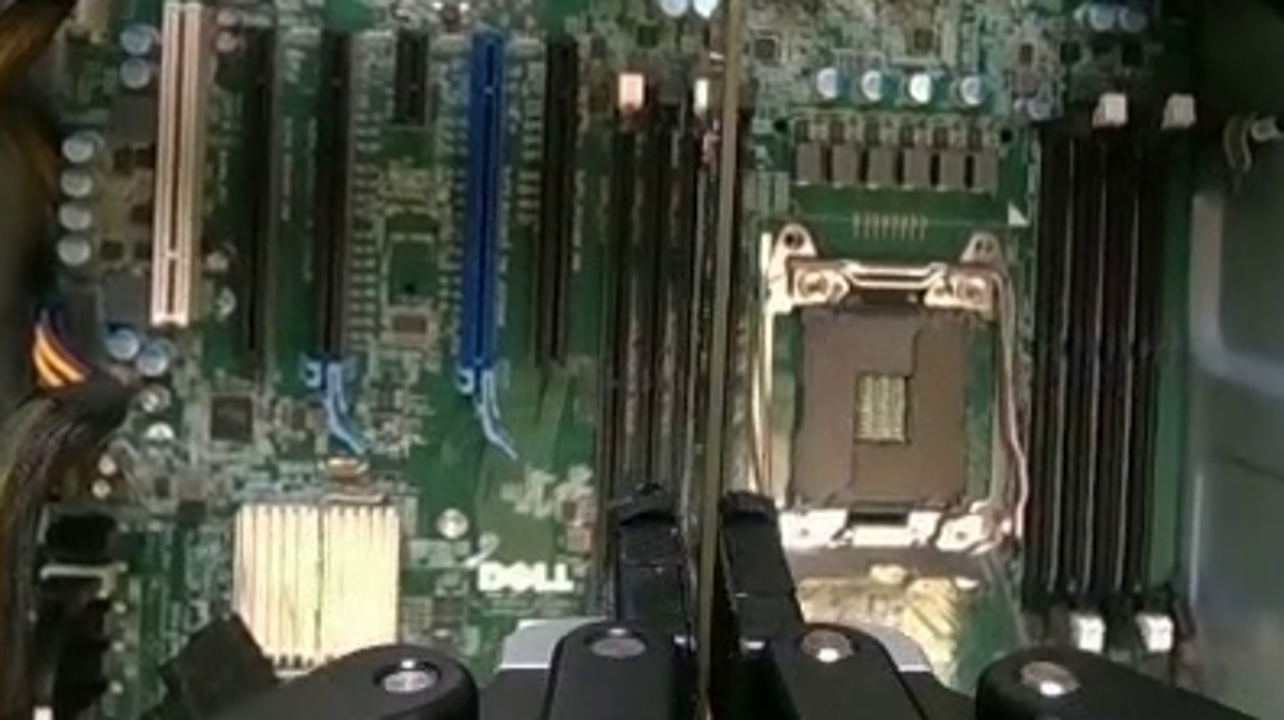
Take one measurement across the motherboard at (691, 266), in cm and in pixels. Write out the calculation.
True size ≈ 27.4 cm
Opposite edges: (56, 299), (1043, 248)
Apparent size = sqrt((1043 - 56)^2 + (299 - 248)^2) = 988 px
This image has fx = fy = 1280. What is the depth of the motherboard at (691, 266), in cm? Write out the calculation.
Distance = focal length * true size / apparent size = 1280 * 27.4 / 988 = 35.5 cm
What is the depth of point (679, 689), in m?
0.107
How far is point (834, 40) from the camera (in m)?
0.364
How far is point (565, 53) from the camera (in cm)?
35.0
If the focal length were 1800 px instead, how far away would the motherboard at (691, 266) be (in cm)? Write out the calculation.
Distance = focal length * true size / apparent size = 1800 * 27.4 / 988 = 49.9 cm
